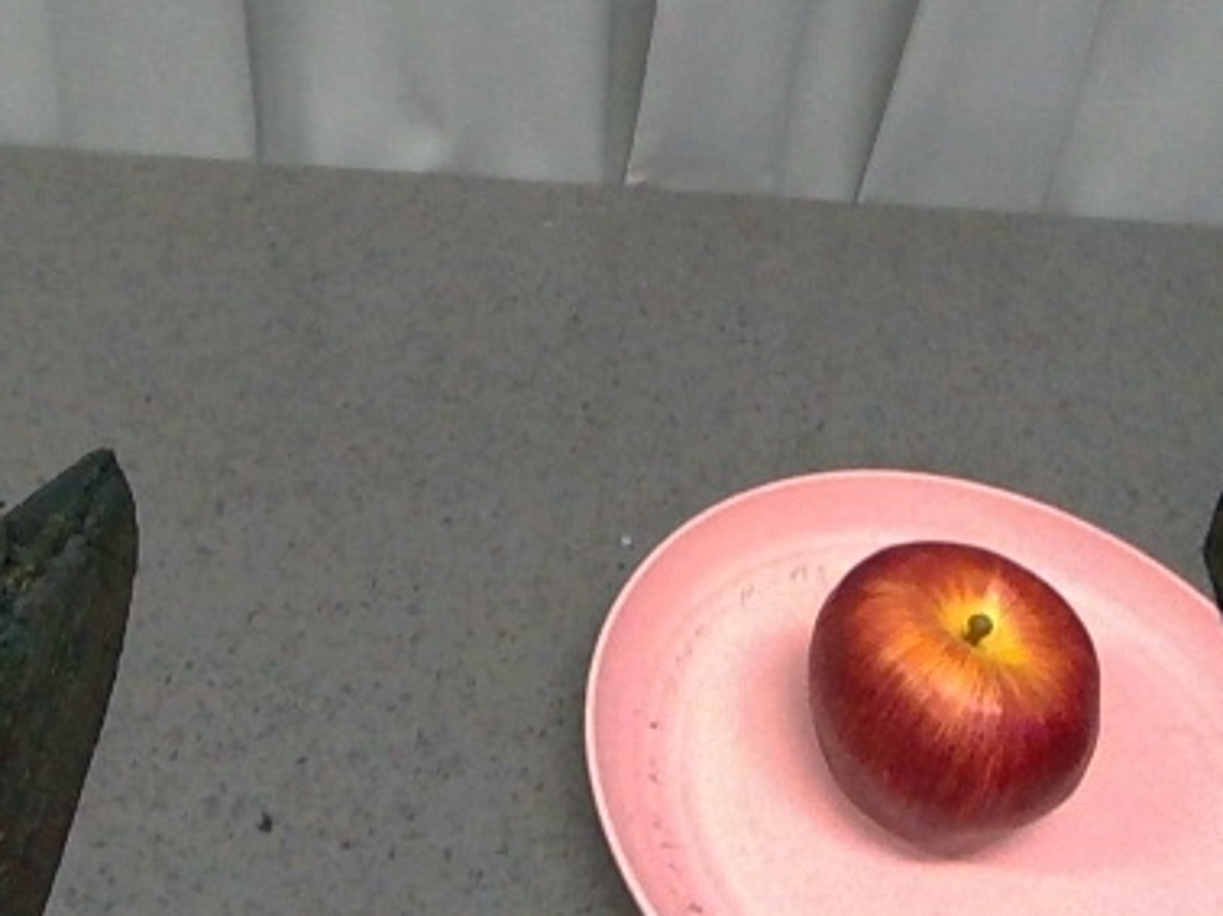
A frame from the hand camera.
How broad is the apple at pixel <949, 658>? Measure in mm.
77

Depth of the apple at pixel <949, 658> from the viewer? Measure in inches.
13.7

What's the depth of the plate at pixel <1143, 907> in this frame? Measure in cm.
36.0

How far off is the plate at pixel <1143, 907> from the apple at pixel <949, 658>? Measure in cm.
9.7

